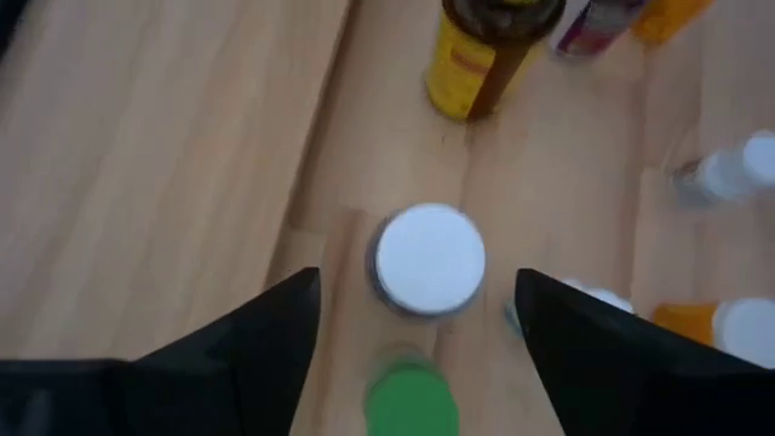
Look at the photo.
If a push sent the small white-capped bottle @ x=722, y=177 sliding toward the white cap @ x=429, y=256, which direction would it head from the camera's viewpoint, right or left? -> left
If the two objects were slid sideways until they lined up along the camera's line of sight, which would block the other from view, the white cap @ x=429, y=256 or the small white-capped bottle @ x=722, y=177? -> the white cap
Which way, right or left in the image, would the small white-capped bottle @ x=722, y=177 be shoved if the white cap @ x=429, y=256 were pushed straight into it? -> right
